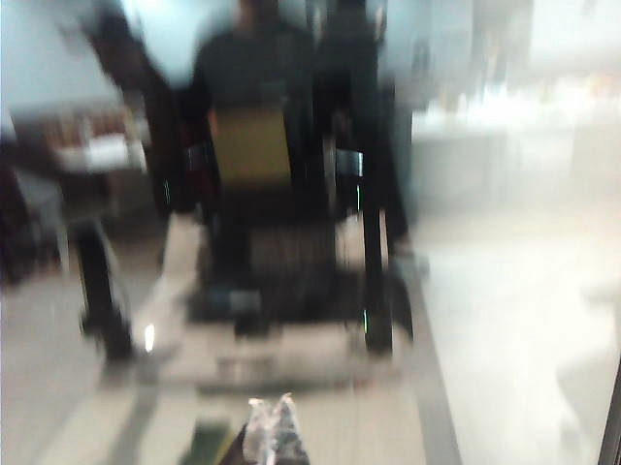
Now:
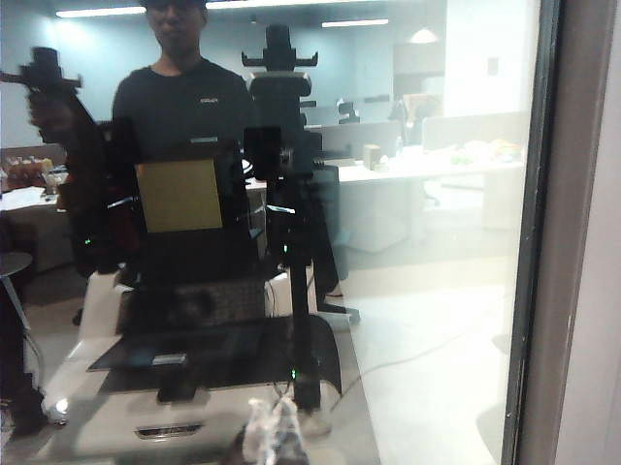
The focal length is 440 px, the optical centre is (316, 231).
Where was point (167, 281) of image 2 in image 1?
[240, 225]
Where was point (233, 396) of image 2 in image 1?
[304, 333]
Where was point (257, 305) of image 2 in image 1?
[327, 250]
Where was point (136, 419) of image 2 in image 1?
[214, 351]
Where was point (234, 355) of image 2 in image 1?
[305, 296]
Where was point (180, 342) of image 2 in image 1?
[255, 284]
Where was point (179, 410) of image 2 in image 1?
[254, 344]
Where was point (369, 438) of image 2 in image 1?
[440, 383]
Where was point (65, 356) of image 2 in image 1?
[151, 291]
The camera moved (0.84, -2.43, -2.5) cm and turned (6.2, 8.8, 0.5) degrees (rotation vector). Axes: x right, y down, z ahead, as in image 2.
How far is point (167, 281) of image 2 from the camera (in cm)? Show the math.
Match in image 1: (240, 225)
Lens distortion: small
Corrected for the turn = (240, 225) rotated by (-6.2, -8.8, -0.5) degrees = (167, 275)
Shift in y = 275 − 281 = -6 px, too small to triangulate
Estimated depth ≈ 141.5 cm
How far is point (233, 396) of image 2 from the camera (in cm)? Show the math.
Match in image 1: (304, 333)
Lens distortion: small
Corrected for the turn = (304, 333) rotated by (-6.2, -8.8, -0.5) degrees = (235, 387)
Shift in y = 387 − 396 = -9 px, too small to triangulate
Estimated depth ≈ 104.4 cm
